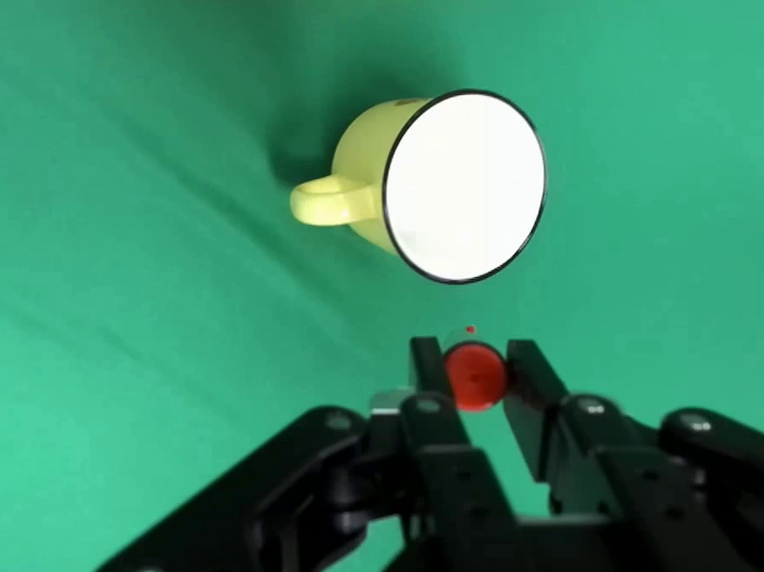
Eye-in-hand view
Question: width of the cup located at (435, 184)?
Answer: ~11.7 centimetres.

